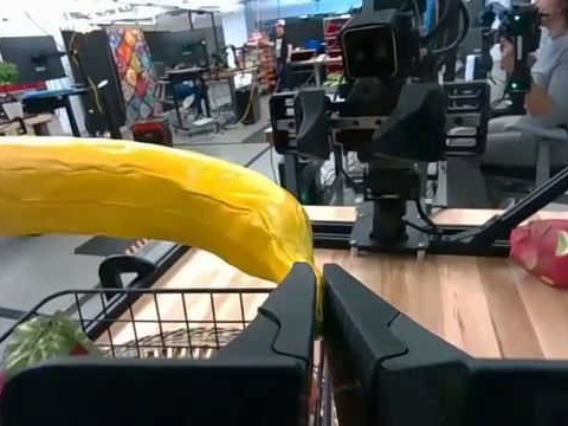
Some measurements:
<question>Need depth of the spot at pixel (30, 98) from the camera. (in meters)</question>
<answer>I'd estimate 3.467 m.</answer>
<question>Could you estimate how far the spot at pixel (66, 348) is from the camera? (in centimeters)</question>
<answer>Somewhere near 29.2 cm.</answer>
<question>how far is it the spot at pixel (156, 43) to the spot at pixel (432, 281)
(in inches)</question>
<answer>Roughly 219.8 in.</answer>
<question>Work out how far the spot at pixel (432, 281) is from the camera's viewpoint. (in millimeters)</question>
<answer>I'd say 548 mm.</answer>
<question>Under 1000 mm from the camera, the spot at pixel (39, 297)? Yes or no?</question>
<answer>no</answer>
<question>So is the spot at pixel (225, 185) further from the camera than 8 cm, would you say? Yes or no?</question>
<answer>yes</answer>
